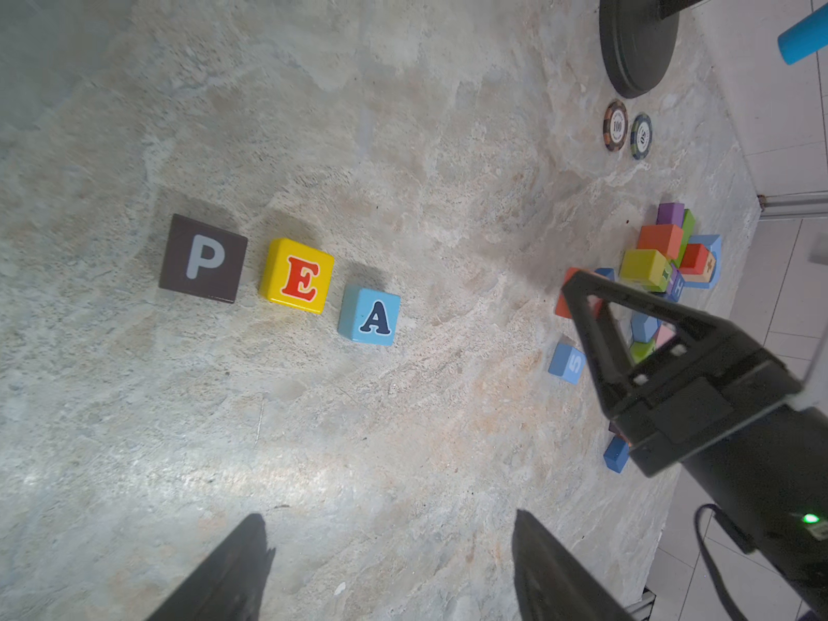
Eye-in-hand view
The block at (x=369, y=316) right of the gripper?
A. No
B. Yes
A
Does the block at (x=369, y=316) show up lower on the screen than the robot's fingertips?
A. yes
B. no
B
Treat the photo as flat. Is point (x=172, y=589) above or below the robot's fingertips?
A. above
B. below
B
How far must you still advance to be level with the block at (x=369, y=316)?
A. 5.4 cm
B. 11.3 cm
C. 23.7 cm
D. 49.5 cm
B
